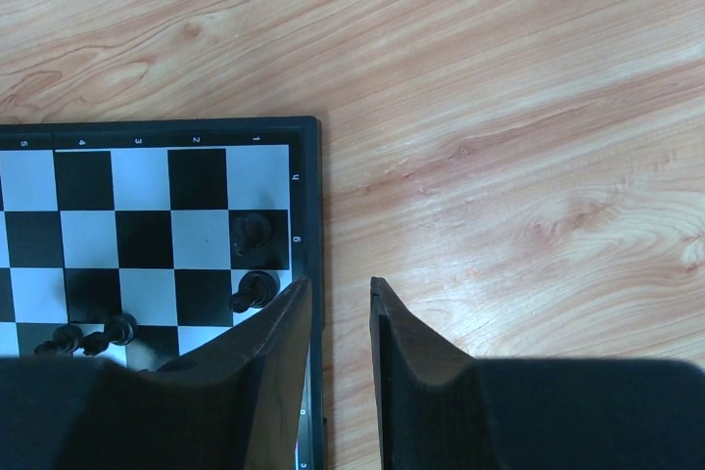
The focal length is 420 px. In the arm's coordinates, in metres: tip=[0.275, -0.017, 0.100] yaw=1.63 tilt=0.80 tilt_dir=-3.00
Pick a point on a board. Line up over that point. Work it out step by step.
Board: pixel (93, 208)
Going straight down, the gripper lands at: (358, 256)
Offset right in the picture ~ -0.142 m
Offset up in the picture ~ 0.027 m
Picture right, in the arm's axes = (cos(yaw), sin(yaw)) = (cos(1.63), sin(1.63)) = (-0.059, 0.998)
Picture up, in the arm's axes = (-sin(yaw), cos(yaw)) = (-0.998, -0.059)
Move = offset right * picture right + offset up * picture up = -0.142 * (-0.059, 0.998) + 0.027 * (-0.998, -0.059) = (-0.019, -0.143) m
New position = tip + move = (0.275, -0.017) + (-0.019, -0.143) = (0.256, -0.160) m
Distance to move = sqrt((-0.019)**2 + (-0.143)**2) = 0.144 m
Lined up before the move (within 0.02 m)? 0.144 >= 0.02, so no
